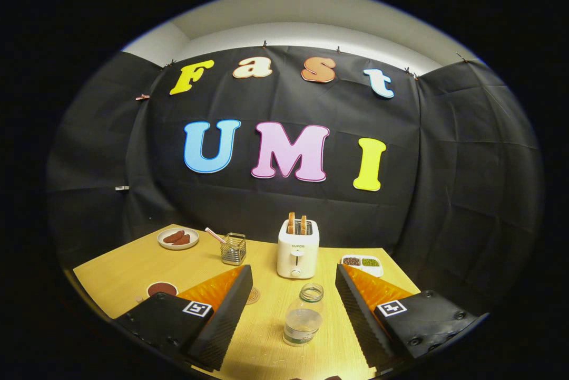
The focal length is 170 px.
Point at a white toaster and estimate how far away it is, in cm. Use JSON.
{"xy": [297, 246], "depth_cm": 46.1}
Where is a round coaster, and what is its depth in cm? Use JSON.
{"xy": [253, 298], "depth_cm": 36.8}
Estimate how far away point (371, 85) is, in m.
0.750
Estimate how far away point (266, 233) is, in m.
0.829
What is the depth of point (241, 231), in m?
0.829
